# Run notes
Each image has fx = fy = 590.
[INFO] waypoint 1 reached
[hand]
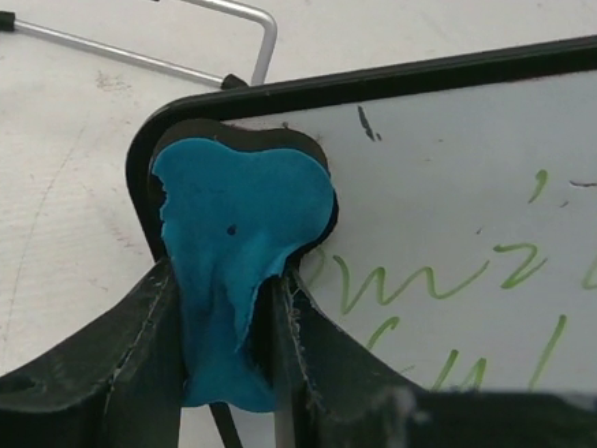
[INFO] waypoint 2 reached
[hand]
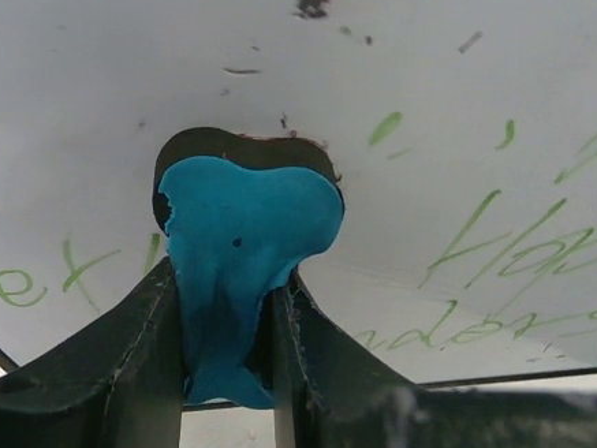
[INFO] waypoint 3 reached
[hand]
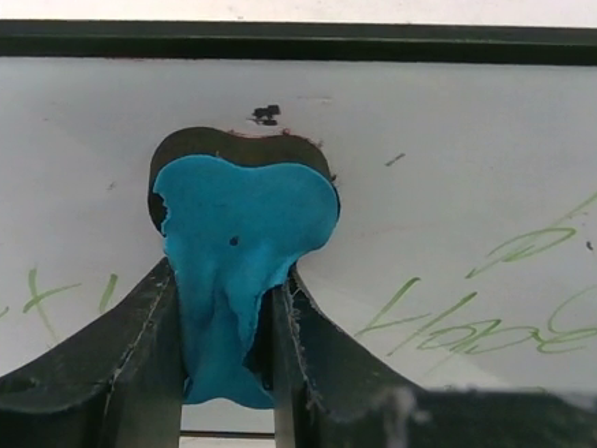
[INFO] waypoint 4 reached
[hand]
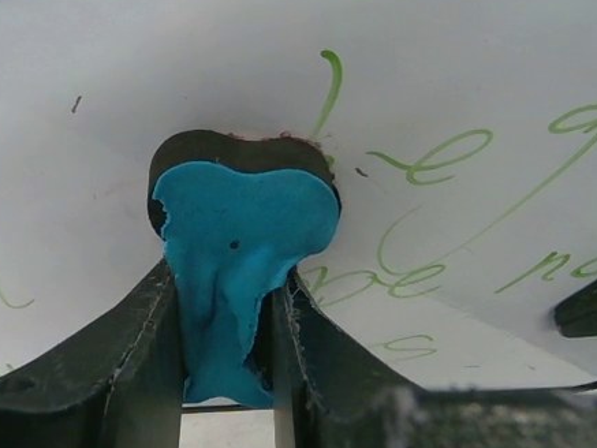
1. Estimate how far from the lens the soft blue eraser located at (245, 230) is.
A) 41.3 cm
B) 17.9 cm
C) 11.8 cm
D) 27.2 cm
C) 11.8 cm
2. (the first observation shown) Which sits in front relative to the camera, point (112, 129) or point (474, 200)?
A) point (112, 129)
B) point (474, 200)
B) point (474, 200)
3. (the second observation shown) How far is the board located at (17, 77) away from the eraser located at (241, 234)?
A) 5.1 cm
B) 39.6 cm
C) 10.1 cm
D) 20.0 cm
A) 5.1 cm
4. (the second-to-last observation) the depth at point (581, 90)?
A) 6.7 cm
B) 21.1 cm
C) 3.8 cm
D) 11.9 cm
D) 11.9 cm
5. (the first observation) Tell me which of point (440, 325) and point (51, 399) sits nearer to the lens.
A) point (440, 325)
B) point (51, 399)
B) point (51, 399)
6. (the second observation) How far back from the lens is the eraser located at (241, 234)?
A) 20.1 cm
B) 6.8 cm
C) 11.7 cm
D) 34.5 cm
C) 11.7 cm
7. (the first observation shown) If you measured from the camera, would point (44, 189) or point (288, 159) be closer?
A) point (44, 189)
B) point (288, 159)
B) point (288, 159)
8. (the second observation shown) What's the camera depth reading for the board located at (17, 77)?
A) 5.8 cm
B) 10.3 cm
B) 10.3 cm
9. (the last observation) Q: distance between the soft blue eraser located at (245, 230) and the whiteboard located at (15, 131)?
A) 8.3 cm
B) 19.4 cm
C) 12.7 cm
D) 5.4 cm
D) 5.4 cm
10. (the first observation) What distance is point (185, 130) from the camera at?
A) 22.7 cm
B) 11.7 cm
B) 11.7 cm
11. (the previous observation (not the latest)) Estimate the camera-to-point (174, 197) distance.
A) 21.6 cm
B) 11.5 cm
B) 11.5 cm
